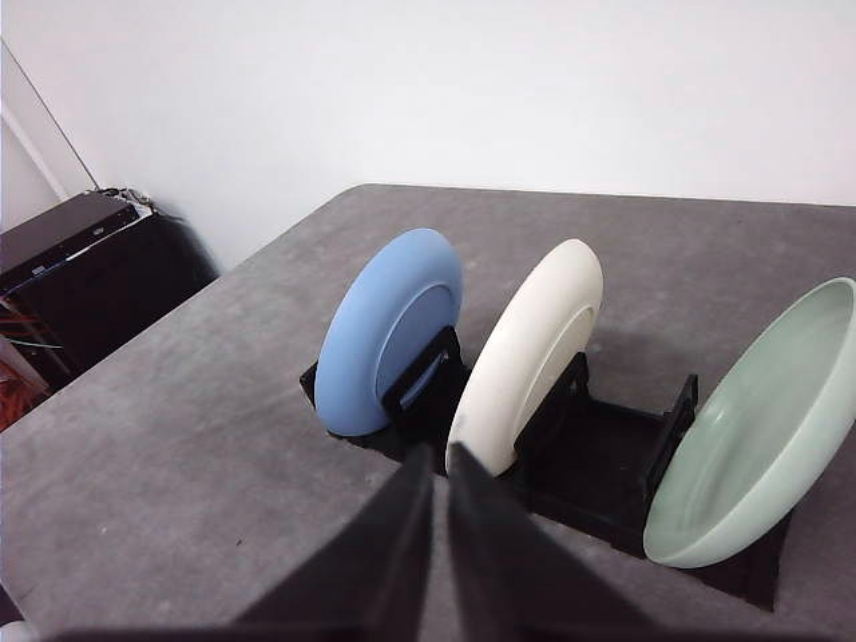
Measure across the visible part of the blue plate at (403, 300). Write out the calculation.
Physical size: about 18.3 cm
Edges: (322, 421), (446, 241)
Apparent size = sqrt((446 - 322)^2 + (421 - 241)^2) = 219 px
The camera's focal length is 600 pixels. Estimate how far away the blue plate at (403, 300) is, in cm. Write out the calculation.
Distance from the camera = focal length * physical size / apparent size = 600 * 18.3 / 219 = 50.1 cm
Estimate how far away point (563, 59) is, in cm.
74.9
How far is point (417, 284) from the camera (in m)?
0.489
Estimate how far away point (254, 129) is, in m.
1.245
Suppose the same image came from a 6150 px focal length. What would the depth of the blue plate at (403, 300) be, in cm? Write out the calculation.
Distance from the camera = focal length * physical size / apparent size = 6150 * 18.3 / 219 = 513.9 cm
